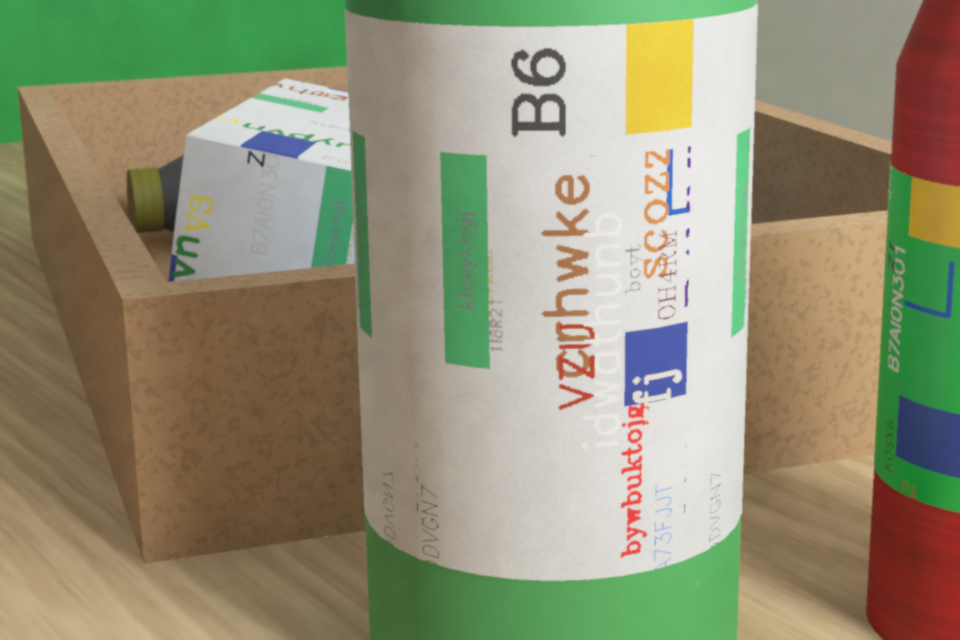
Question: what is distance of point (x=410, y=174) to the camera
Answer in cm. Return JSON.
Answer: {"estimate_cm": 33.5}

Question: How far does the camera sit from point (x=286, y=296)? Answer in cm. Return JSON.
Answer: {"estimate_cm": 44.7}

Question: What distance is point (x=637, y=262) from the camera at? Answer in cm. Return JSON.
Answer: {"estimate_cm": 33.2}

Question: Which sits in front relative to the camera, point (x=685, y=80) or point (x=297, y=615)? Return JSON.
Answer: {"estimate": "point (x=685, y=80)"}

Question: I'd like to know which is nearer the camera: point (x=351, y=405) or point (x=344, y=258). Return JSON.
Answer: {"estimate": "point (x=351, y=405)"}

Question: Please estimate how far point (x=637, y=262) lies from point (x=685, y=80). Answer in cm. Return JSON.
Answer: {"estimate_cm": 3.7}

